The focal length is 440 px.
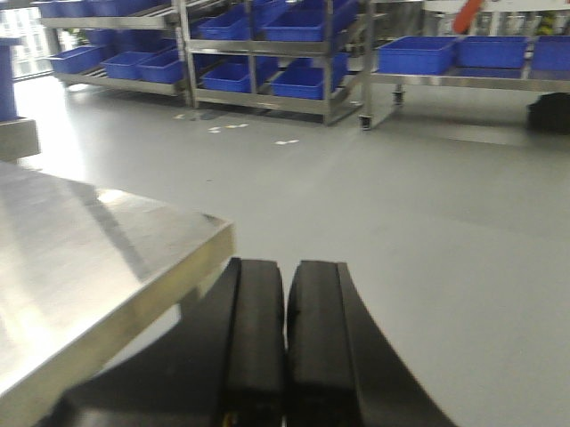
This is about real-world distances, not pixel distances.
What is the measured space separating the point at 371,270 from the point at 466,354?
431mm

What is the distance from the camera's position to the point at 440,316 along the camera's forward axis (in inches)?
53.20

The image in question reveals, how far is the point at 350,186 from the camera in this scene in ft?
7.015

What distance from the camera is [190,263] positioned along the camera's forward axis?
437 millimetres

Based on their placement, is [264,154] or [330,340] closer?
[330,340]

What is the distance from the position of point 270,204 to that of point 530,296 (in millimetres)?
1086

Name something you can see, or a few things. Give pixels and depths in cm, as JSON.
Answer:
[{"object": "steel deck", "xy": [88, 259], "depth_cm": 42.8}]

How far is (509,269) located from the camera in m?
1.512

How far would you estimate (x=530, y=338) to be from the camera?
1.247 m

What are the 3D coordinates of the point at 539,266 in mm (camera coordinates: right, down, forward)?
(899, 251, 1511)

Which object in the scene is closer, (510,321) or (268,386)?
(268,386)

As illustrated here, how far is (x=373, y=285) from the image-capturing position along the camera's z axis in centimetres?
150.4

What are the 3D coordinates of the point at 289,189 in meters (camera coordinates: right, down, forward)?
(0.073, -0.015, 2.150)

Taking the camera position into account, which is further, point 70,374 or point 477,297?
point 477,297

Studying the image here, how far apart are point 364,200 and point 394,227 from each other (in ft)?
0.817

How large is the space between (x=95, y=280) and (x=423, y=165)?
2.120 meters

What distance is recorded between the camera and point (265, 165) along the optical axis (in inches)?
95.78

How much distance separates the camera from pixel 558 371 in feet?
3.751
